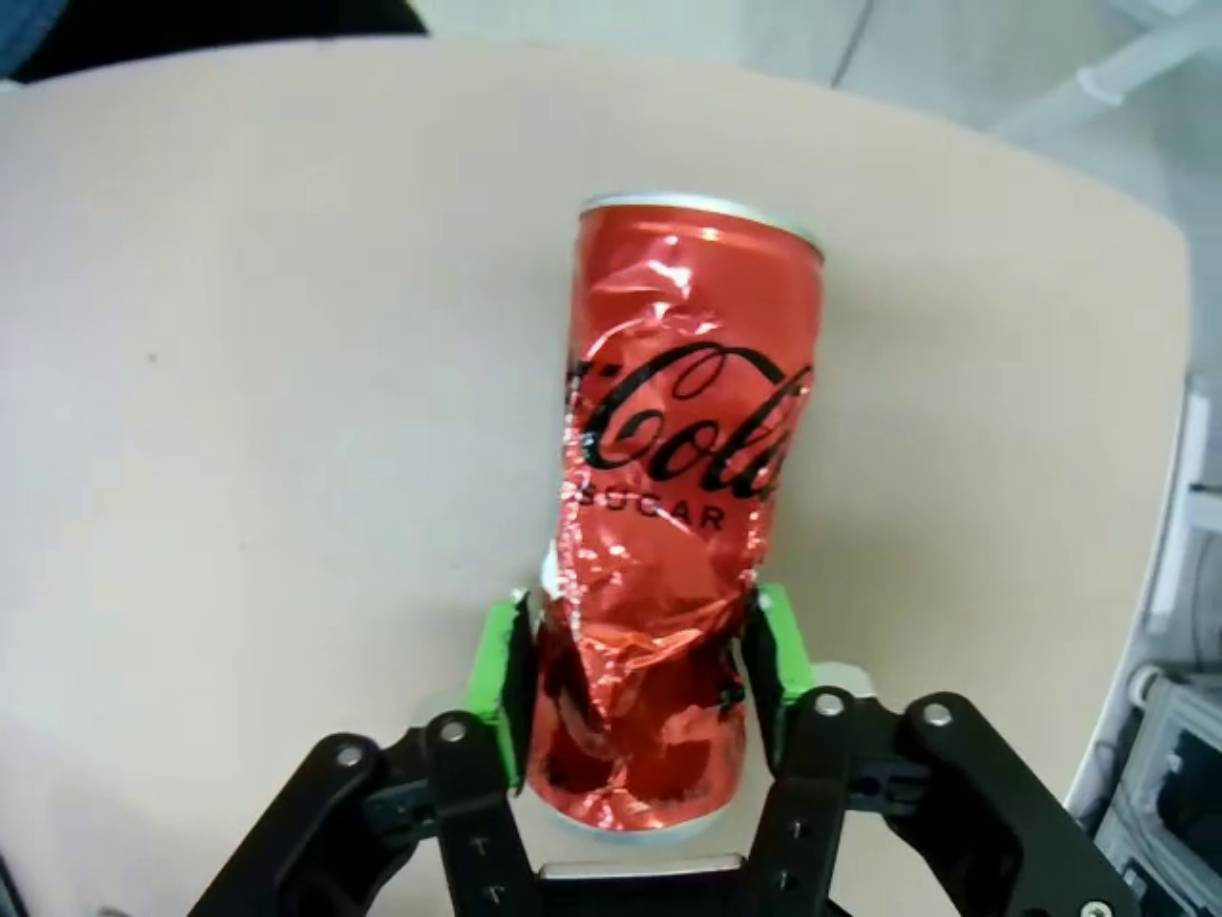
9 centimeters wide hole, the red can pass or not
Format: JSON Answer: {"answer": true}
